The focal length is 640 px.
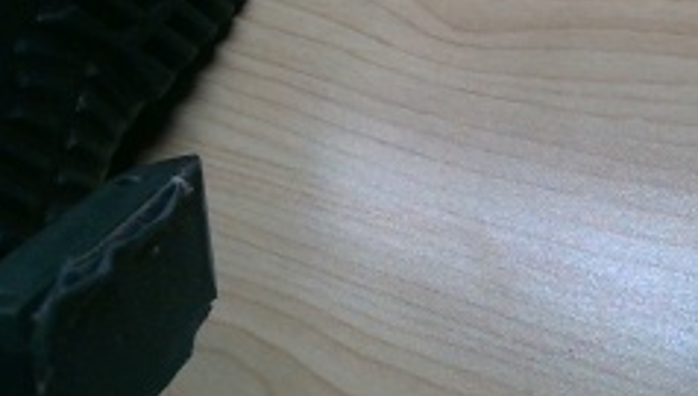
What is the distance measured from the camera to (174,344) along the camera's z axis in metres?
0.084

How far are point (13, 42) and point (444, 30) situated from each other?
0.091 meters

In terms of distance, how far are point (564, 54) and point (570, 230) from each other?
4.4 centimetres

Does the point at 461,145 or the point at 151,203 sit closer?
the point at 151,203

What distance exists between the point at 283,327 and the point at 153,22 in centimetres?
7.5

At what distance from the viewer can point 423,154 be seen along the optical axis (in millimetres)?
142

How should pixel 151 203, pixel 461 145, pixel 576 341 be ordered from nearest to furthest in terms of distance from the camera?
pixel 151 203
pixel 576 341
pixel 461 145

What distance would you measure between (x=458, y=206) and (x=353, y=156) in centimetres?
2.8

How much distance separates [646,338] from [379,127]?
0.073 meters

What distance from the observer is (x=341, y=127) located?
0.153 metres

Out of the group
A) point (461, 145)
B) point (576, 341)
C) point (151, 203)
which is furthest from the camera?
point (461, 145)

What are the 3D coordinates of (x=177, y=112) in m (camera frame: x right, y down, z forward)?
(-0.043, -0.022, 0.171)

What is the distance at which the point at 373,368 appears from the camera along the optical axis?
0.413 ft

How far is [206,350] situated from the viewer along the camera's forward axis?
0.455 ft

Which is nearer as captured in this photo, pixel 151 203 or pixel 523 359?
pixel 151 203

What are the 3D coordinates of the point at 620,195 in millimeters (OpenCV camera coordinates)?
(55, 0, 123)

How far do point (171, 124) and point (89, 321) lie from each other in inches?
4.30

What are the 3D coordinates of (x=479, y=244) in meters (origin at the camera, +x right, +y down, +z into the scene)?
(0.027, 0.010, 0.129)

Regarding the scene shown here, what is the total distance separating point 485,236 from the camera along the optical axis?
129 mm

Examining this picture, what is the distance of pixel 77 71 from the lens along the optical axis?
0.139 metres

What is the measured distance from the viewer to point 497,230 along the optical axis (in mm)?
129

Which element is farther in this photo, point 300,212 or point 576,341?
point 300,212

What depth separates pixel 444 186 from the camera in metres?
0.137
